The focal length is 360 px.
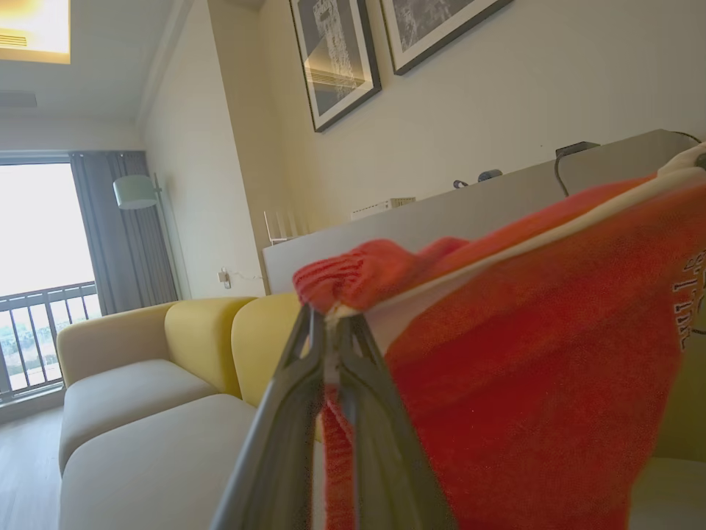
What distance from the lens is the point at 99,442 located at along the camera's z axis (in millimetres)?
1016

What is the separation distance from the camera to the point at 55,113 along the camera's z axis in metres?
2.829

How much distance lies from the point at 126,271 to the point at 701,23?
3744mm

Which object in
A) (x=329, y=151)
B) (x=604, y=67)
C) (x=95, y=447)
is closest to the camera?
(x=604, y=67)

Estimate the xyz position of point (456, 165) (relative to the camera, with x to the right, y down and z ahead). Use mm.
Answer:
(341, -328, 1231)

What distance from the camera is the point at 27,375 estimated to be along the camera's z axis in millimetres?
2771

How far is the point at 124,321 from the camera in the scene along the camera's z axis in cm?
228.8

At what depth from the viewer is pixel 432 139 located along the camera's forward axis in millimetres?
1284

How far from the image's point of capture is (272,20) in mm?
1842

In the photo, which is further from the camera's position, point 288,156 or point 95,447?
point 288,156

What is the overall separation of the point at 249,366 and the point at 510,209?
100.3 cm

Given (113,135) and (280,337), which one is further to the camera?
(113,135)

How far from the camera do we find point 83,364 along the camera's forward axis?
2.143m

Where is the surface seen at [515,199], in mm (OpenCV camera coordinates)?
(347, -140, 795)

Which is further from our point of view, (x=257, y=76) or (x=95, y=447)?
(x=257, y=76)

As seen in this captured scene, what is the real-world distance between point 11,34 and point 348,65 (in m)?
1.889

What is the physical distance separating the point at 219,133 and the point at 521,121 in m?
1.500

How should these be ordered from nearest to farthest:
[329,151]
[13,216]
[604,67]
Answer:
[604,67], [329,151], [13,216]

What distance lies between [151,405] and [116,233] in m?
2.424

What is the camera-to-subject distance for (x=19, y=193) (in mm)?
2879

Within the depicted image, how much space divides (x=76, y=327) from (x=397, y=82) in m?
2.396

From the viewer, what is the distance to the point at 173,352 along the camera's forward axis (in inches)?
87.84

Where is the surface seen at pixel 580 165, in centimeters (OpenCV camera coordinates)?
(42.3, -18.4, 69.6)
